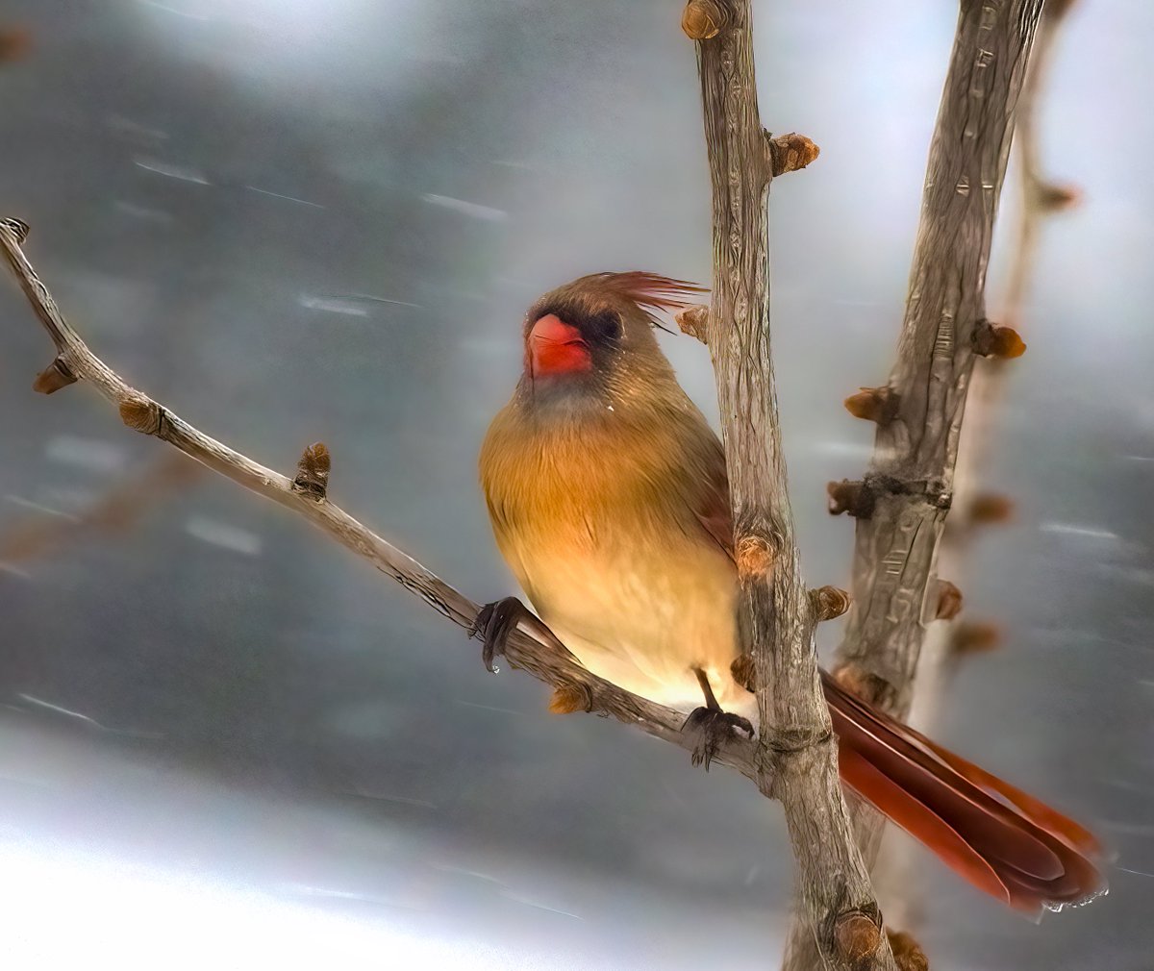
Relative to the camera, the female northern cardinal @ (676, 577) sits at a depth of 38.3 centimetres.
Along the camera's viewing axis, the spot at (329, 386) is 53.9 centimetres out.
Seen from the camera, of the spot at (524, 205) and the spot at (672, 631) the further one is the spot at (524, 205).
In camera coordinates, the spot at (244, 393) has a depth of 54.1 centimetres.
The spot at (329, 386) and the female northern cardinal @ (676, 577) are 19.6 centimetres apart.
